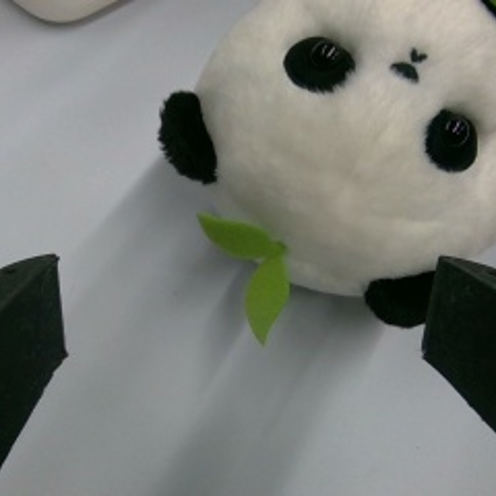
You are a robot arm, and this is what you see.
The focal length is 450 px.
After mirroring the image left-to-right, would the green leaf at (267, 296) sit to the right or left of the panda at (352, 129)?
Right

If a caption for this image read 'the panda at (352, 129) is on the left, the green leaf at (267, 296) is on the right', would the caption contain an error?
Yes

